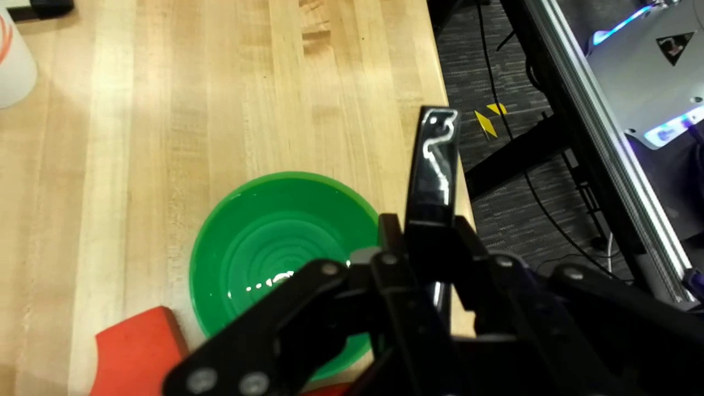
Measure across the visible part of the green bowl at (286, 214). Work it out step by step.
True size ≈ 10.8 cm
Edges: (189, 281), (352, 190)
Size in pixels = √((352 - 189)² + (281 - 190)²) = 187 px
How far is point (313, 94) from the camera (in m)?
0.338
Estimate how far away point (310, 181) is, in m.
0.255
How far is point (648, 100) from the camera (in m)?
0.508
